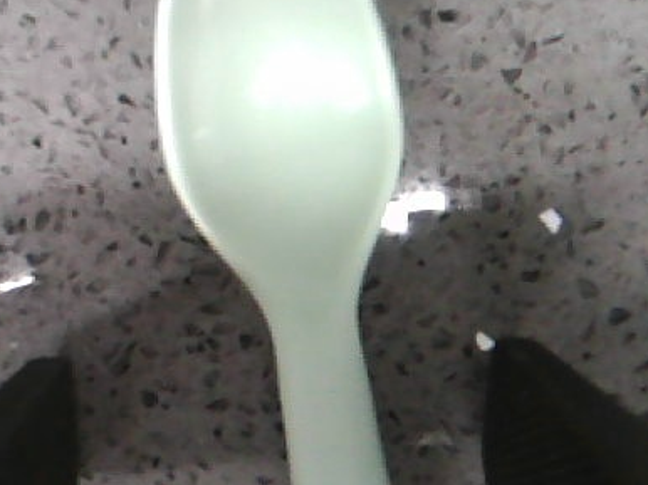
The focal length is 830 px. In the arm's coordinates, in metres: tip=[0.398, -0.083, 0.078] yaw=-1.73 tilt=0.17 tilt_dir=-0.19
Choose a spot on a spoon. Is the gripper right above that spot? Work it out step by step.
Spoon: pixel (279, 103)
Going straight down, the gripper lands at: (276, 396)
Gap right in the picture: about 0.000 m
Gap up in the picture: about 0.044 m
Picture right, in the arm's axes = (cos(yaw), sin(yaw)) = (cos(-1.73), sin(-1.73)) = (-0.159, -0.987)
Picture up, in the arm's axes = (-sin(yaw), cos(yaw)) = (0.987, -0.159)
Move = gap right * picture right + gap up * picture up = 0.000 * (-0.159, -0.987) + 0.044 * (0.987, -0.159) = (0.043, -0.007) m
New position = tip + move = (0.398, -0.083) + (0.043, -0.007) = (0.441, -0.090) m
Length of the move = sqrt(0.043^2 + (-0.007)^2) = 0.044 m
Lined up (within 0.02 m)? 0.044 >= 0.02, so no
